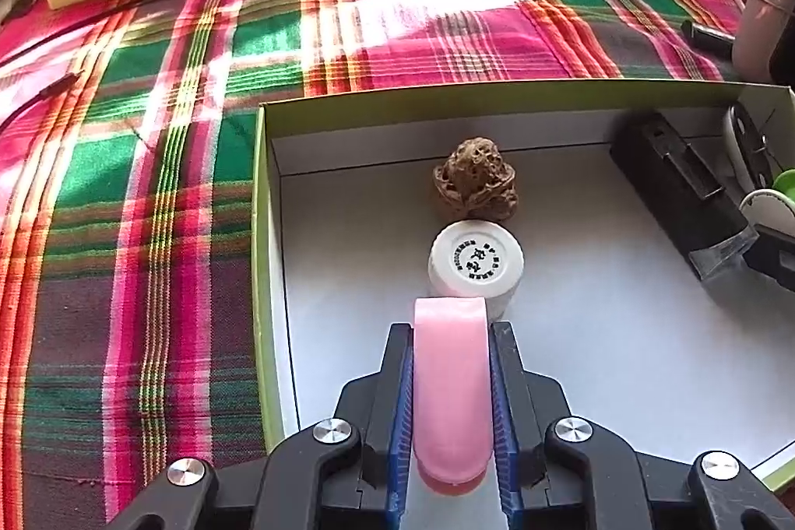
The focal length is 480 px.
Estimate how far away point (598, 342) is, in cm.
14.2
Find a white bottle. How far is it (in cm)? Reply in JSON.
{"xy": [476, 268], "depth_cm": 13.2}
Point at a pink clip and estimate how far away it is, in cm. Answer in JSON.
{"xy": [449, 387], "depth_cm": 10.3}
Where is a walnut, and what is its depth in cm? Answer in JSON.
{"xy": [475, 185], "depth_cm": 14.1}
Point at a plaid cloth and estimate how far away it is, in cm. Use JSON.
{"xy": [135, 122], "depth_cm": 17.8}
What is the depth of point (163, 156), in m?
0.168
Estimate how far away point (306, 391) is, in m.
0.123
